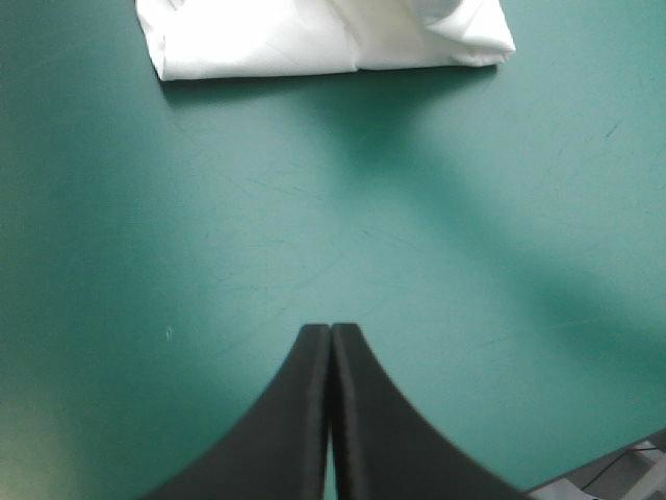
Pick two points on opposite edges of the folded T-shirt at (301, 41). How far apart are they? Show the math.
Actual span: about 29.1 cm
Edge pixels: (146, 41), (513, 41)
Apparent span = 513 - 146 = 367 px
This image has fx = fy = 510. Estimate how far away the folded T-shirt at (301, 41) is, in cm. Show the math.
Depth = focal length * actual span / apparent span = 510 * 29.1 / 367 = 40.4 cm
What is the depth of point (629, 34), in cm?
46.4
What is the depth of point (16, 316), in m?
0.320
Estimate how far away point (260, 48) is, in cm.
38.4
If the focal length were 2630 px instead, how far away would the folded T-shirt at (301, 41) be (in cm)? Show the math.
Depth = focal length * actual span / apparent span = 2630 * 29.1 / 367 = 208.5 cm
